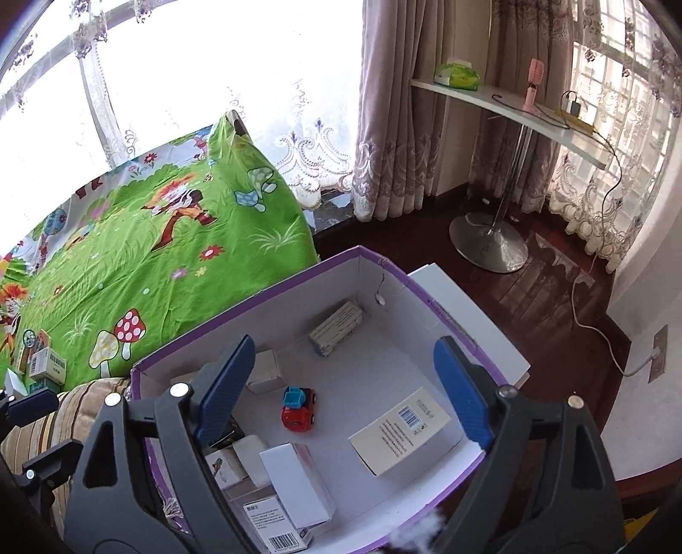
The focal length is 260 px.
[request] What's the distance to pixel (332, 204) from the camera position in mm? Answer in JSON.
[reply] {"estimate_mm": 1217}
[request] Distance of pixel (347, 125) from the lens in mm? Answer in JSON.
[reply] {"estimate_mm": 947}
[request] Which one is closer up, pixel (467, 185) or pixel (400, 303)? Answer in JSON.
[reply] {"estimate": "pixel (400, 303)"}
